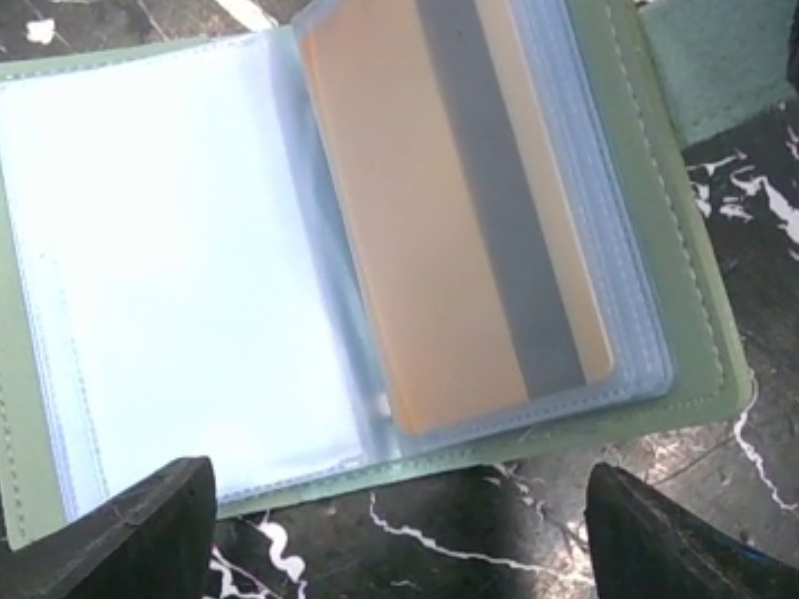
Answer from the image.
<question>So is the tan-orange credit card located at (479,292) left of the fingers, or right of them?</question>
<answer>Right.</answer>
<question>Is the tan-orange credit card located at (479,292) beyond where the jaws end up after a 0.05 metres advance along their pointing direction?</question>
<answer>Nope.</answer>
